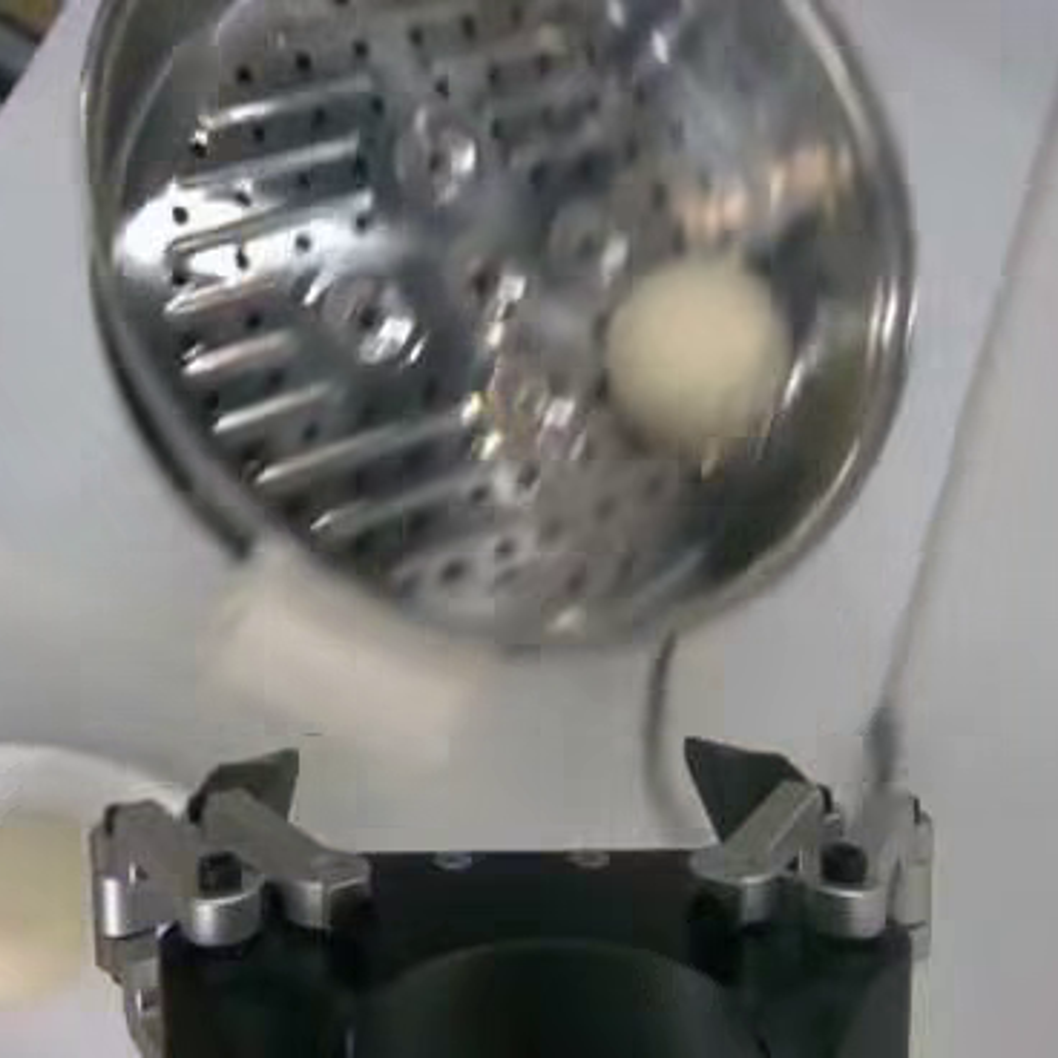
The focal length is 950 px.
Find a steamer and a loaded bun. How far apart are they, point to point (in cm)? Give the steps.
Steamer: pixel (493, 303), depth: about 37.8 cm
Loaded bun: pixel (694, 346), depth: about 36.0 cm
Gap in the image plane: about 7.9 cm
Depth gap = 37.8 - 36.0 = 1.8 cm
Total distance = sqrt(gap in the image plane^2 + depth gap^2) = sqrt(7.9^2 + 1.8^2) = 8.1 cm
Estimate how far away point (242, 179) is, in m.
0.357
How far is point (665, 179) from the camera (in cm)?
40.3
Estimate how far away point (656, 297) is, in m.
0.367
